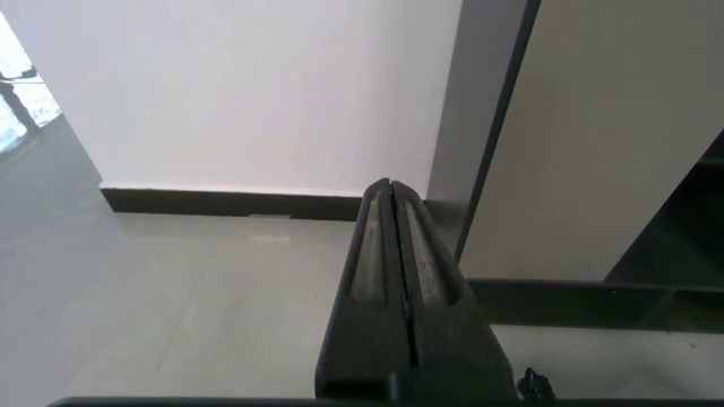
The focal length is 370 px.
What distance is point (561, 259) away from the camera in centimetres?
46.1

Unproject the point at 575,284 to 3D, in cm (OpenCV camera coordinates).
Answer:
(29.2, 10.2, 50.1)

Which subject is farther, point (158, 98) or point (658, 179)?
point (158, 98)

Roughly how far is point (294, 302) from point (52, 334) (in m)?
0.38

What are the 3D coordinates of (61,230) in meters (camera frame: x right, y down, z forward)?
(-0.602, 0.040, 0.729)

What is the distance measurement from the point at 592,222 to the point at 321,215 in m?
0.48

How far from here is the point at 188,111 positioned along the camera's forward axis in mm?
604

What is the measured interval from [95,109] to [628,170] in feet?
2.48

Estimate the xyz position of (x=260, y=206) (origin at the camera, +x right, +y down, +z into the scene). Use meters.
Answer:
(-0.204, -0.007, 0.744)

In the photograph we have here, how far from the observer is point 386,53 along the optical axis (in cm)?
52.7

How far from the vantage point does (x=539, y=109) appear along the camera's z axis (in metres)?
0.31

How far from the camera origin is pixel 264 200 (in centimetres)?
73.5

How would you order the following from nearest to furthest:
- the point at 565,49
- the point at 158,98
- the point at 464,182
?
1. the point at 565,49
2. the point at 464,182
3. the point at 158,98

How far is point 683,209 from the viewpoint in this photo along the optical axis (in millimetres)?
600

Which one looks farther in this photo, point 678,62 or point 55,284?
point 55,284

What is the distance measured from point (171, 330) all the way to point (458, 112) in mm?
536

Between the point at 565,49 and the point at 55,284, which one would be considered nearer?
the point at 565,49

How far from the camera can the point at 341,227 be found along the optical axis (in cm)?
73.9

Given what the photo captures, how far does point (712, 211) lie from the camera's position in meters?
0.55

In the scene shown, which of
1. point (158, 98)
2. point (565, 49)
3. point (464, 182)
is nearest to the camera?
point (565, 49)

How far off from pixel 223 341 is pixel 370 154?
0.39m

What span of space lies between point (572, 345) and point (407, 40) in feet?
1.72

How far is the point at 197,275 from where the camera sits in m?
0.65
